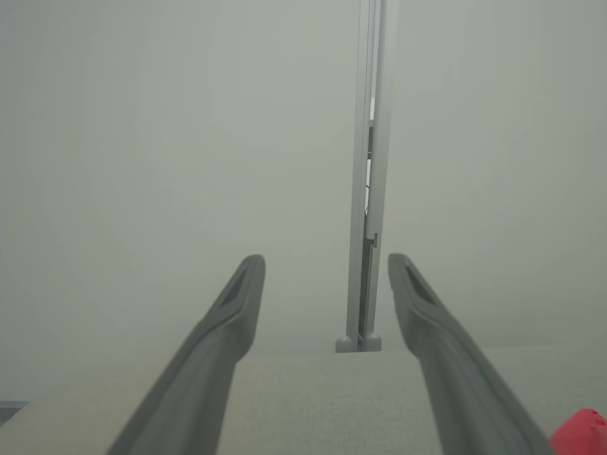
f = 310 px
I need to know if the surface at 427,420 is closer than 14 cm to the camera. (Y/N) N
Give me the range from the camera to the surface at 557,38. 60.7 cm
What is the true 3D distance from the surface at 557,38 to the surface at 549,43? 2.2 cm
